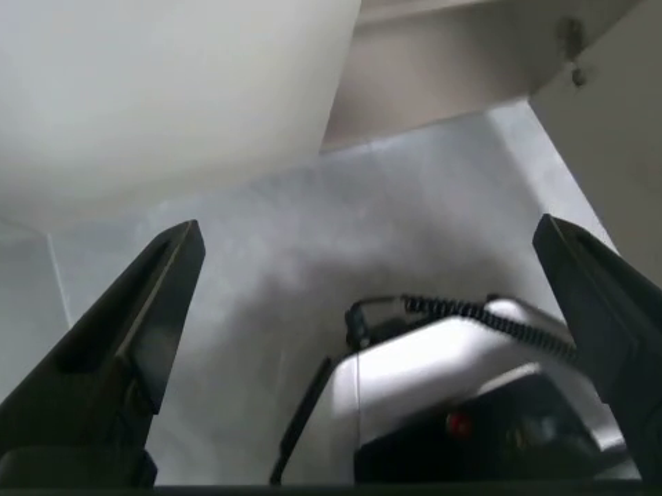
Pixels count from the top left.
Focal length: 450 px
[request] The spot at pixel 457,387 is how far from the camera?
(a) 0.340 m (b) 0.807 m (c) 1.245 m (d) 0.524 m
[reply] d
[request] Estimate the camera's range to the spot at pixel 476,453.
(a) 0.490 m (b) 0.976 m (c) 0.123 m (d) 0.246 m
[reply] a
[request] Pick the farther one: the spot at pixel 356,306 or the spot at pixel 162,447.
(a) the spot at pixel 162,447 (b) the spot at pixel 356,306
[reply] a
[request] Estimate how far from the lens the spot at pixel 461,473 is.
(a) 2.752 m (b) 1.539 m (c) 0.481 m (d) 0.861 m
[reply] c
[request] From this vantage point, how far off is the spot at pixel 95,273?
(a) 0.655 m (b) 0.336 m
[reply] a
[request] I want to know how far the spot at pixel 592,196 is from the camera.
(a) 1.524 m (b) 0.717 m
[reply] b
